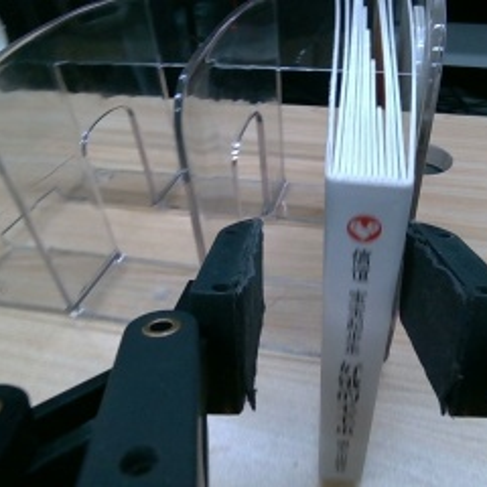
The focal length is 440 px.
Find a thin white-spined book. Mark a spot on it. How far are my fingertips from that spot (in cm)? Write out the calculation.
Where the fingertips would meet: pixel (332, 269), depth ≈ 11.2 cm
Thin white-spined book: pixel (378, 242), depth ≈ 7.8 cm
Ahead = object depth - fingertip depth = 7.8 - 11.2 = -3.4 cm
Right of the fingertips ≈ 0.5 cm
Down from the fingertips ≈ -0.7 cm
Distance = √(ahead² + right² + down²) = √((-3.4)² + 0.5² + (-0.7)²) = 3.5 cm
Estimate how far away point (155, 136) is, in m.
0.285
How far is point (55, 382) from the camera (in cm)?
20.4
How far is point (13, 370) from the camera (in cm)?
20.9
